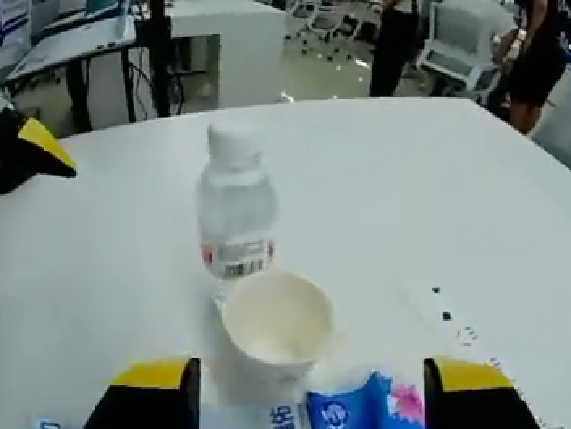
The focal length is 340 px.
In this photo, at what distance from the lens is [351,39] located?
4057 millimetres

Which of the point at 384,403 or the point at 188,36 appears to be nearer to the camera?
the point at 384,403

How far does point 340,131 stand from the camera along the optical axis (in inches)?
23.46

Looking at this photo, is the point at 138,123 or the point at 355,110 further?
the point at 355,110

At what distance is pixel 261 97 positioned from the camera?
222.2 centimetres

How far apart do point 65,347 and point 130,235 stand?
0.502ft

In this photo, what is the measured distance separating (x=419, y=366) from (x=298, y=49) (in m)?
4.21

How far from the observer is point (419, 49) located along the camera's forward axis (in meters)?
2.40

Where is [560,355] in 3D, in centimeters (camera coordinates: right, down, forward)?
(30.1, 15.9, 26.5)

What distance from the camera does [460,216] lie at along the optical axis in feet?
1.44

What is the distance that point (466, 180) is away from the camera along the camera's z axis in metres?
0.51

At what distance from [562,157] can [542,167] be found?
0.26 metres

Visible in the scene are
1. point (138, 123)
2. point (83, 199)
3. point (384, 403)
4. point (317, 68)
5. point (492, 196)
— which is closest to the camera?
point (384, 403)

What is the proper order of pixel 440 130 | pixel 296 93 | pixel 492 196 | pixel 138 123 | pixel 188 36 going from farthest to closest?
pixel 296 93 > pixel 188 36 > pixel 440 130 > pixel 138 123 > pixel 492 196

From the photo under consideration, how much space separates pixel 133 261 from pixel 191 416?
0.29 meters

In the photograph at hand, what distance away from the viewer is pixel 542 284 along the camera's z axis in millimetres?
345

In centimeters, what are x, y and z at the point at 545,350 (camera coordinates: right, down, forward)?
(28.0, 15.0, 27.2)

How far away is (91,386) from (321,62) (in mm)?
3873

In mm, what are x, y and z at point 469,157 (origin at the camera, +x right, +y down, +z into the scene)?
(345, -106, 572)

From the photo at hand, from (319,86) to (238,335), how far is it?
3066 mm

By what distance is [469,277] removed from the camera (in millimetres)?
352

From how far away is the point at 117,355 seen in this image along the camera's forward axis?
0.26m

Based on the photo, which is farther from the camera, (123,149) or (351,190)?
(123,149)
